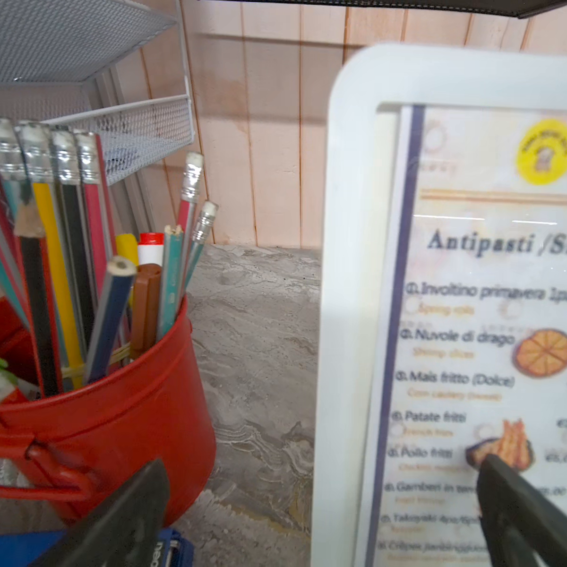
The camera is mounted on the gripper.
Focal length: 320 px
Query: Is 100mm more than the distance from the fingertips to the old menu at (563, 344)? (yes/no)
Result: Yes.
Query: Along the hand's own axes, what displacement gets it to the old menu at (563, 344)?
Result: Right: 65mm / up: 37mm / forward: 8mm.
